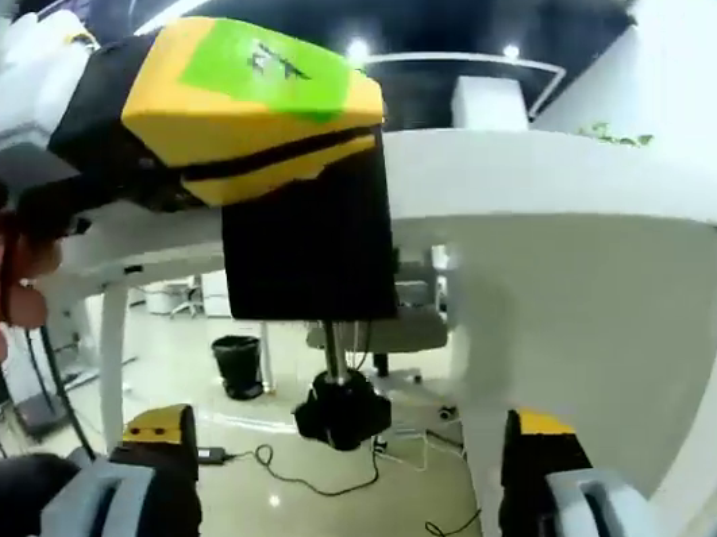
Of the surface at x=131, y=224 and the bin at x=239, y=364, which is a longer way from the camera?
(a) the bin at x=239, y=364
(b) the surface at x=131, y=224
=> a
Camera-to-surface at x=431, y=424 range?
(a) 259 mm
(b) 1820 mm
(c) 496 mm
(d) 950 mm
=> d
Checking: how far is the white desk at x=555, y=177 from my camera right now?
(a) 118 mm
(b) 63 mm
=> b
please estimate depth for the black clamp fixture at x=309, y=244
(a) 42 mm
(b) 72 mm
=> b
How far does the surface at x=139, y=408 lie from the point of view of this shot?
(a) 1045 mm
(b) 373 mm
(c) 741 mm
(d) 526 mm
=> a
